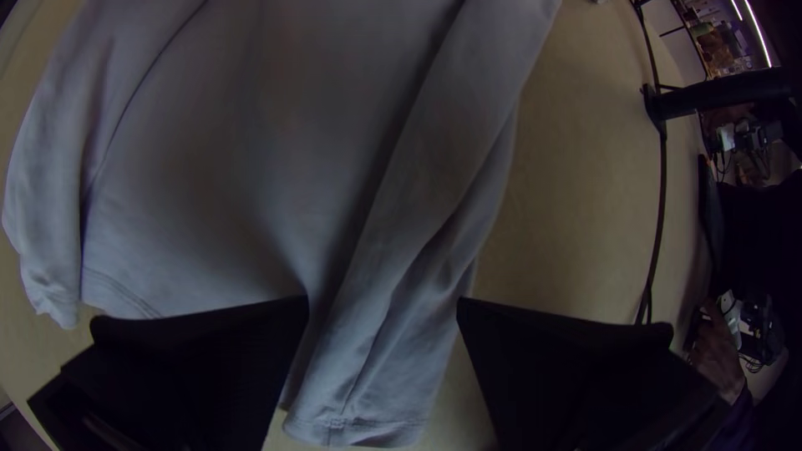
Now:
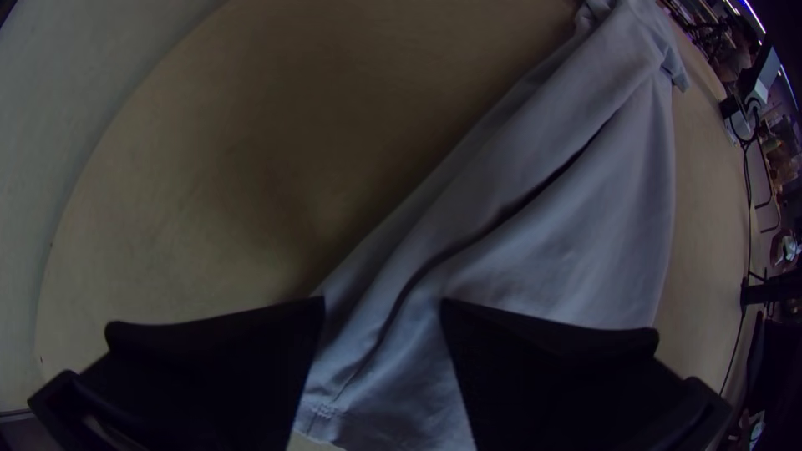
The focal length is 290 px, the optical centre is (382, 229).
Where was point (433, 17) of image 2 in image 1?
out of view
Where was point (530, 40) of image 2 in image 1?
out of view
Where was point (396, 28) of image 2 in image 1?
out of view
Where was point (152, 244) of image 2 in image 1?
out of view
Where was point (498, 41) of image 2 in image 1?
out of view
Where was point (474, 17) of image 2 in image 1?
out of view
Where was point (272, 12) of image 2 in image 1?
out of view
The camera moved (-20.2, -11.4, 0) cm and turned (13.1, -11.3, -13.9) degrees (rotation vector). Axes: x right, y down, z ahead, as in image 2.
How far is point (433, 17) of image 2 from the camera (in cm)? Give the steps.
Match in image 1: out of view, so can't triangulate
Depth ≈ 18.1 cm
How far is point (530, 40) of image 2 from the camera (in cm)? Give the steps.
Match in image 1: out of view, so can't triangulate
Depth ≈ 18.0 cm
